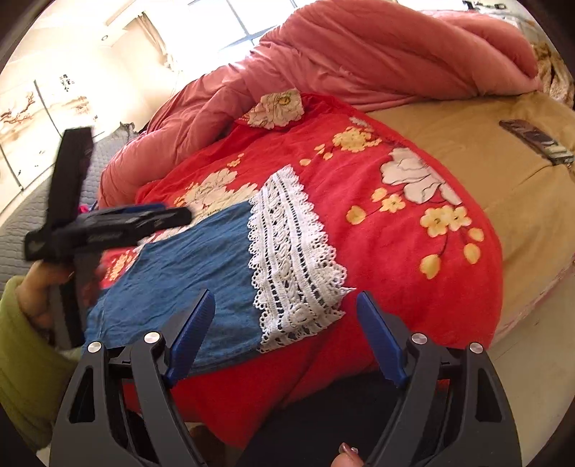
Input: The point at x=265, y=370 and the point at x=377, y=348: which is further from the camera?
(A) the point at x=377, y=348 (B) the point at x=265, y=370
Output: (B) the point at x=265, y=370
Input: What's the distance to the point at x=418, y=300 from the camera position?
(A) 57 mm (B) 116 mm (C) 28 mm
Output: (B) 116 mm
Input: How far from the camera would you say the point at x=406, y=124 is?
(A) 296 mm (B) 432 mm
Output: (A) 296 mm
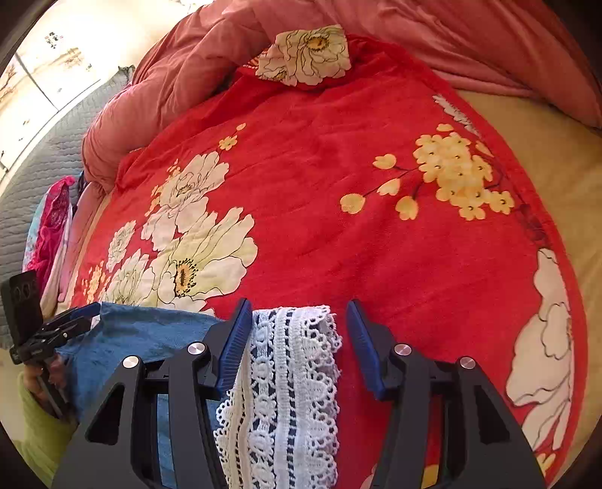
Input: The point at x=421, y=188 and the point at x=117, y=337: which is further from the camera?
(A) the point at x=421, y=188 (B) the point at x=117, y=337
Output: (B) the point at x=117, y=337
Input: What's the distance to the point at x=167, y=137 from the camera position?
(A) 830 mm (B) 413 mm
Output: (B) 413 mm
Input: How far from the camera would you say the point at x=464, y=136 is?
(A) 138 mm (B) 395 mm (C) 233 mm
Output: (A) 138 mm
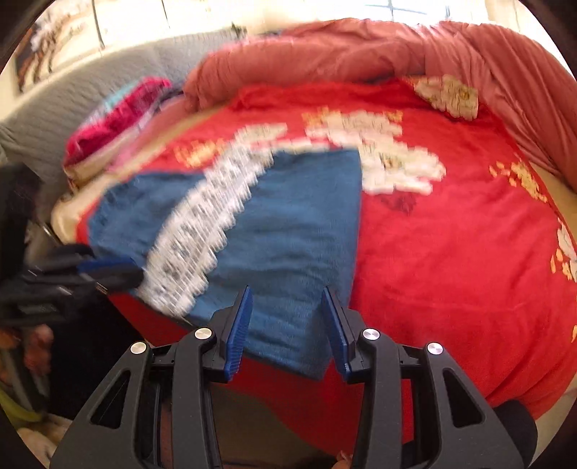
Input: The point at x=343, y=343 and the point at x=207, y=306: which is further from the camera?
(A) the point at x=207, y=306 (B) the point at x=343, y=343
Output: (A) the point at x=207, y=306
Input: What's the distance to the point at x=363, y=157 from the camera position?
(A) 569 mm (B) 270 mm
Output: (B) 270 mm
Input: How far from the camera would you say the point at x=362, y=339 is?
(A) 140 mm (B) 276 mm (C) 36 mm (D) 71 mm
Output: (D) 71 mm
